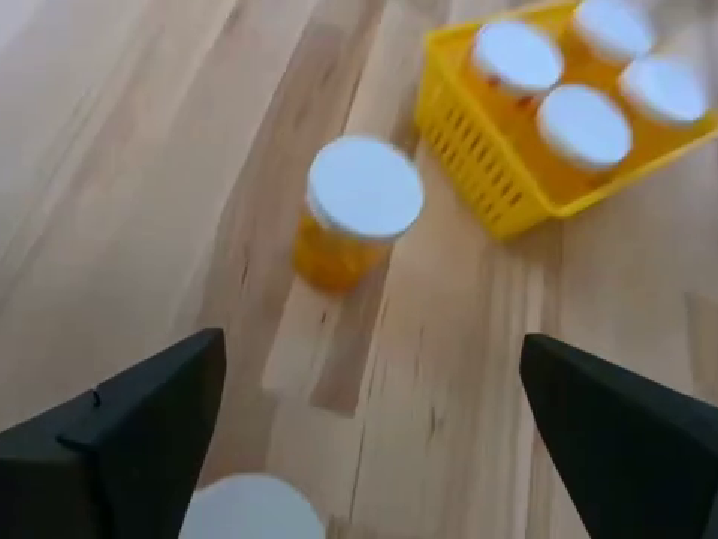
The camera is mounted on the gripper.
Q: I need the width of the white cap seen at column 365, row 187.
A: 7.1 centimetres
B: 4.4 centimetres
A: B
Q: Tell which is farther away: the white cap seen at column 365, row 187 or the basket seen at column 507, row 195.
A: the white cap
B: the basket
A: B
